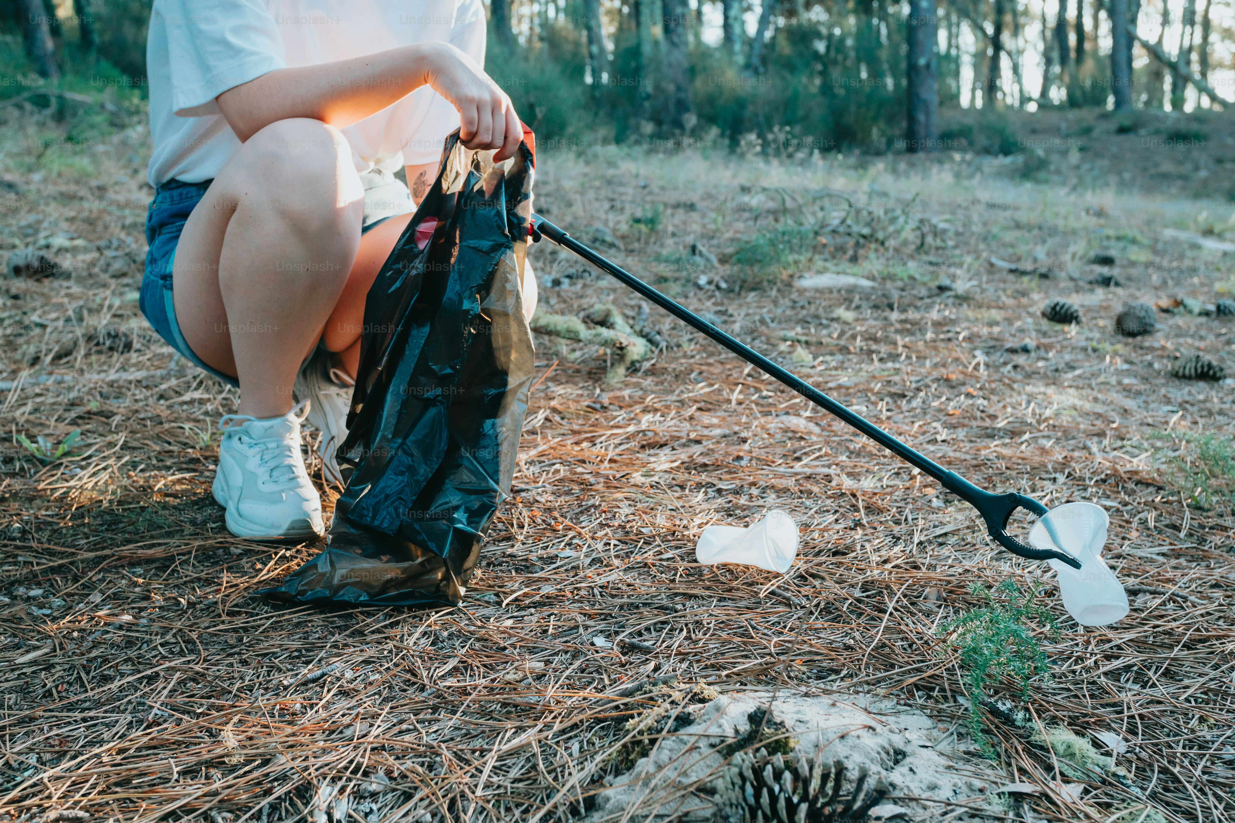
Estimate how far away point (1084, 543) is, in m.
1.201
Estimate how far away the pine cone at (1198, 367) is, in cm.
254.7
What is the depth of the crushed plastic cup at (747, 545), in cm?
147.0
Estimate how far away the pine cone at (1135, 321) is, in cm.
301.6
